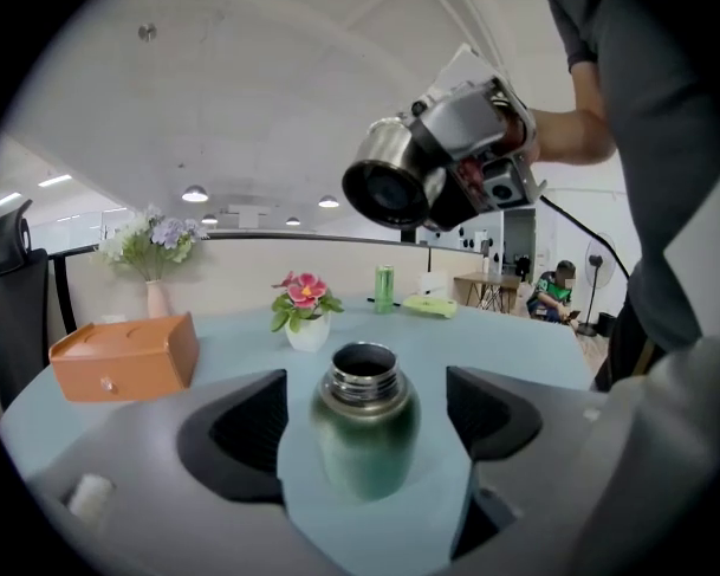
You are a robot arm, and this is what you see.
Which one is more in the foreground, pixel <328, 343> or pixel <232, 367>?
Answer: Pixel <232, 367>.
How far is the green travel cup from where the picture was taken (meters)?
Answer: 0.075 m.
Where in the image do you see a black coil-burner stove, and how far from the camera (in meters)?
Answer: Not in view.
Need the closer of pixel <257, 204> and pixel <516, 253> to the camera.
Answer: Pixel <516, 253>.
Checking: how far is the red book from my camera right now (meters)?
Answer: Not in frame.
